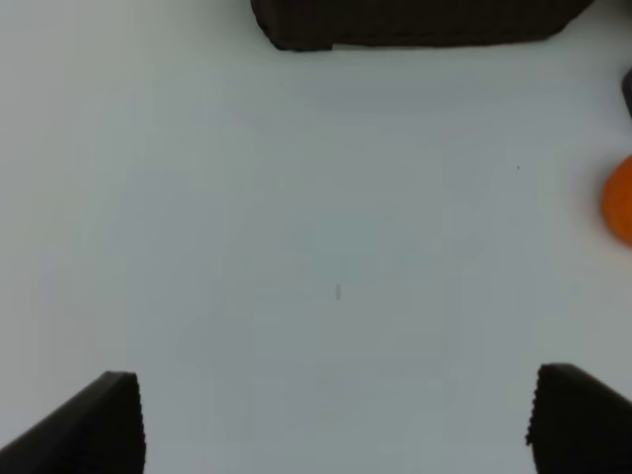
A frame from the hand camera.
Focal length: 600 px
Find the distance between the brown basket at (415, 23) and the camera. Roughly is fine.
Depth: 44 cm.

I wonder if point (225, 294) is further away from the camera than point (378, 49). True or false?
False.

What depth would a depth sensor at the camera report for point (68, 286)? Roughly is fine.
40 cm, roughly.

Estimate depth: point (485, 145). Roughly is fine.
46 cm or so.

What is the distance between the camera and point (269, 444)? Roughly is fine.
38 cm or so.

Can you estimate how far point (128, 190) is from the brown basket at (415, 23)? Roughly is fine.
About 24 cm.

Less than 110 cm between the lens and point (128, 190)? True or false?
True.

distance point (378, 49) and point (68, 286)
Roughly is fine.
Looks like 29 cm.

